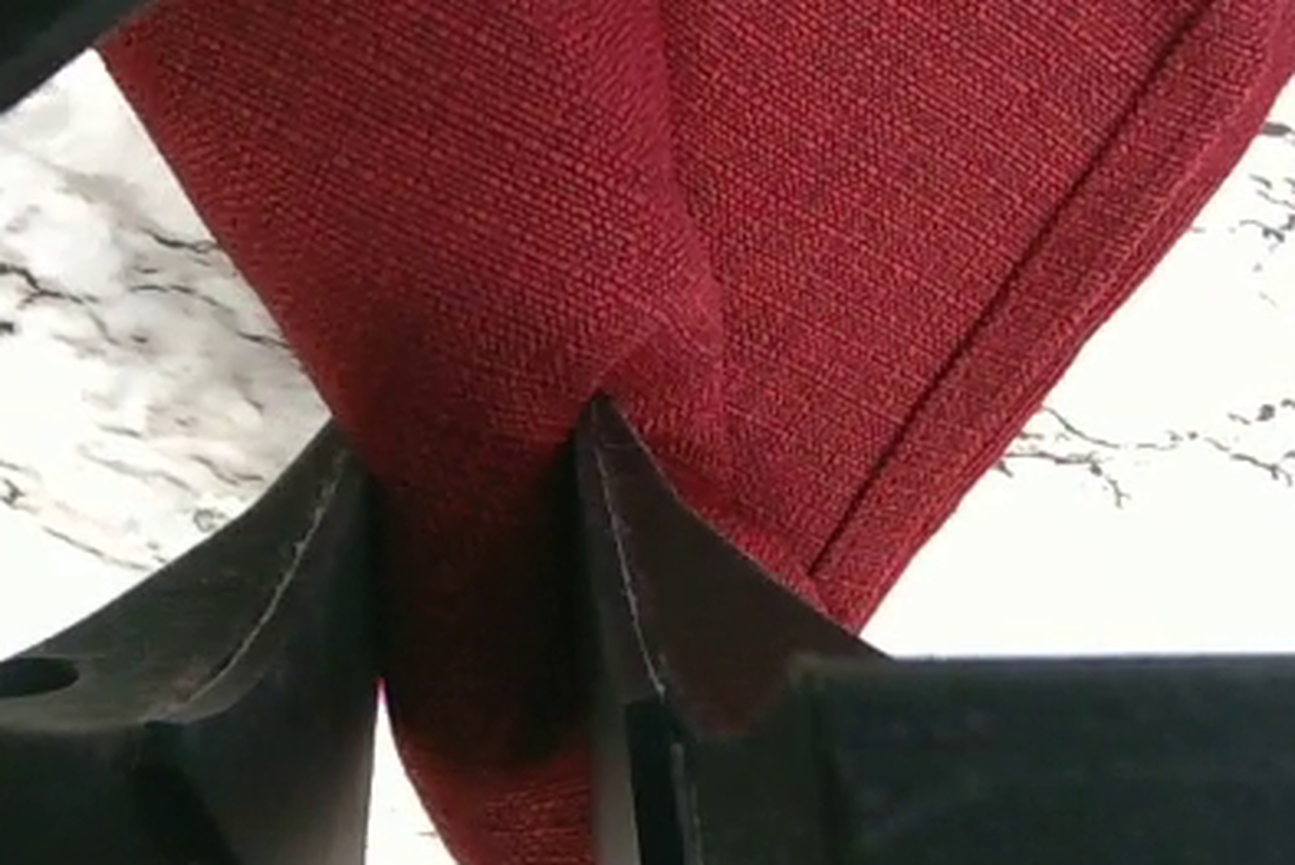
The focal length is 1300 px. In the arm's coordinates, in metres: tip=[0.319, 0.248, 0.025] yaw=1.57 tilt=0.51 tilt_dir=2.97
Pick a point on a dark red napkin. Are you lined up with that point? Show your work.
Dark red napkin: pixel (764, 77)
Going straight down, the gripper lands at: (482, 434)
Gap right in the picture: about 0.033 m
Gap up in the picture: about 0.039 m
Picture right, in the arm's axes = (cos(yaw), sin(yaw)) = (cos(1.57), sin(1.57)) = (0.001, 1.000)
Picture up, in the arm's axes = (-sin(yaw), cos(yaw)) = (-1.000, 0.001)
Move = gap right * picture right + gap up * picture up = 0.033 * (0.001, 1.000) + 0.039 * (-1.000, 0.001) = (-0.039, 0.033) m
New position = tip + move = (0.319, 0.248) + (-0.039, 0.033) = (0.280, 0.281) m
Distance to move = sqrt((-0.039)^2 + 0.033^2) = 0.051 m
Lined up (within 0.02 m)? 0.051 >= 0.02, so no
